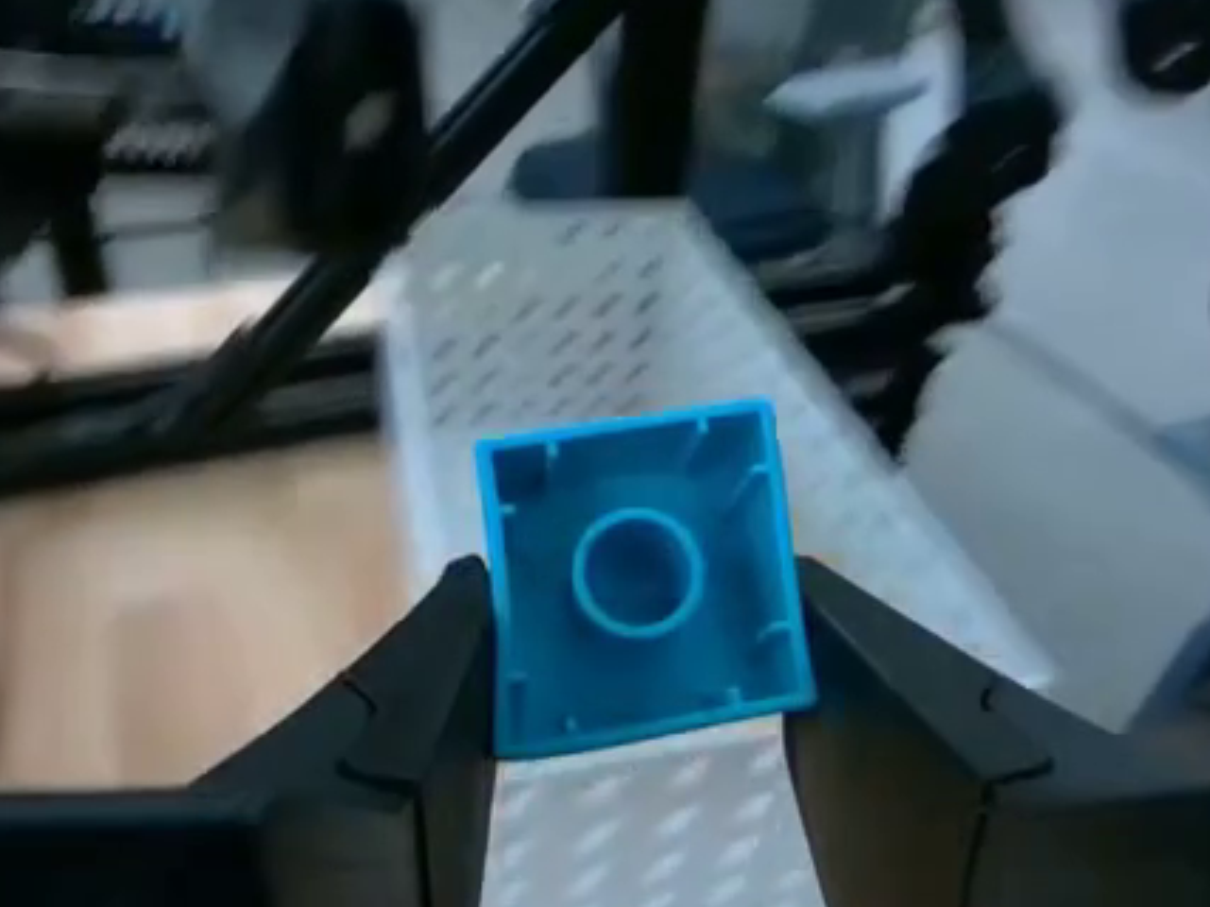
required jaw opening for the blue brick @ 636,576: 2.9 cm.
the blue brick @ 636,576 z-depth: 9.3 cm.
